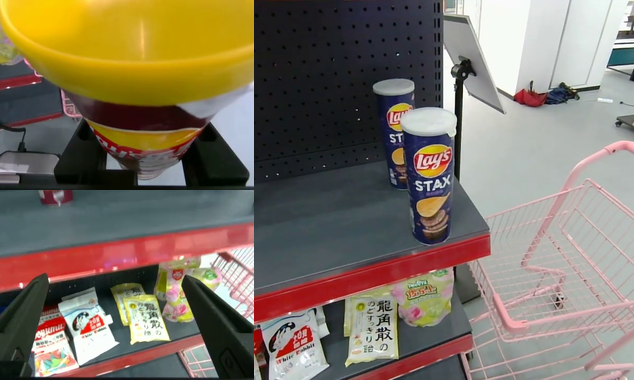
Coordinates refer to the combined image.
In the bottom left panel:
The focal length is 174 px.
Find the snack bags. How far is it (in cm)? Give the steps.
Pixel: (146, 317)
Edges: (128, 322), (161, 315)
Span in pixels = √((161 − 128)² + (322 − 315)²) = 34 px
True span ≈ 12.5 cm
Depth = focal length × true span ÷ span in pixels = 174 × 12.5 ÷ 34 = 64.0 cm
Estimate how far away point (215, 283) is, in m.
0.547
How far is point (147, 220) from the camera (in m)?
0.275
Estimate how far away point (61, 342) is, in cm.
53.7
